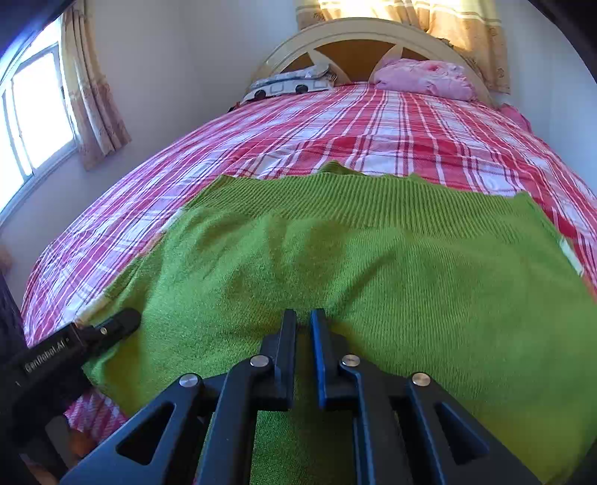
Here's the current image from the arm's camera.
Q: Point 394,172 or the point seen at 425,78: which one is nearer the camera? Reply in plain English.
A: Between point 394,172 and the point seen at 425,78, the one closer to the camera is point 394,172.
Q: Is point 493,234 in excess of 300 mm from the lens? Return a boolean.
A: false
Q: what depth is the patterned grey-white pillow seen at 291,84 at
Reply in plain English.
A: The distance between the lens and the patterned grey-white pillow seen at 291,84 is 1118 mm.
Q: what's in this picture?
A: A gripper in front of a green knit garment lying on a bed with a red and white plaid cover.
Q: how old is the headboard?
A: can't tell from the photo
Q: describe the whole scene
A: It's a bedroom with pale walls, a bright window on the left and patterned curtains. A bed with a plaid cover and a curved headboard fills most of the view, with pillows at the far end. A green knit garment is spread over the near part of the bed, and dark gripper jaws reach in from the bottom.
